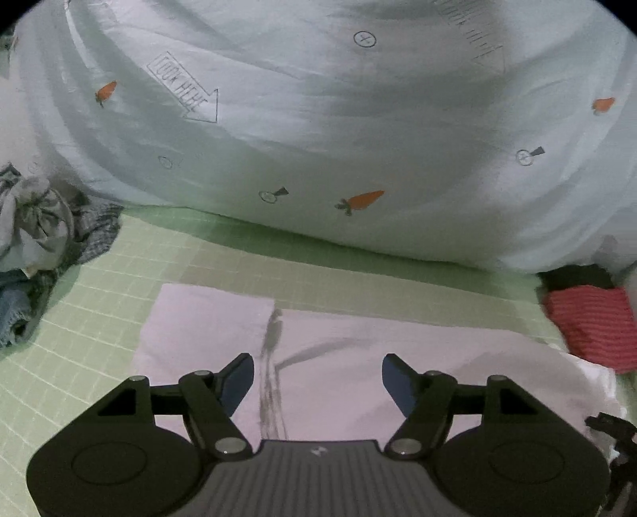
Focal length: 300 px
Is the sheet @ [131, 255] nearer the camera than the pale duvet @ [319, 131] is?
no
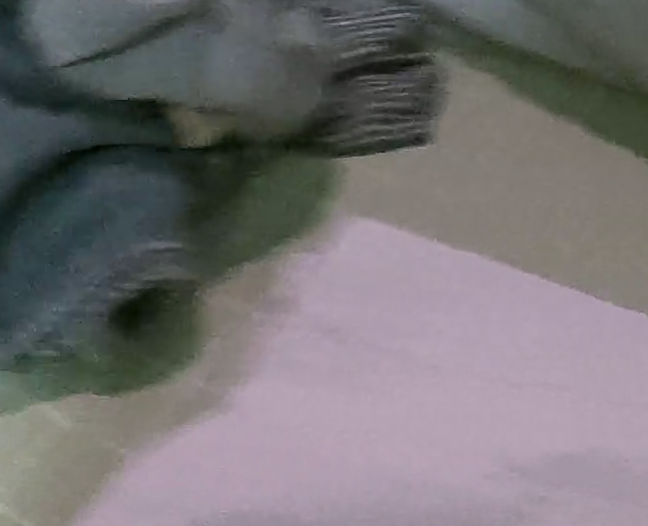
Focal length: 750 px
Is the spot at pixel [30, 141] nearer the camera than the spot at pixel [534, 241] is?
yes
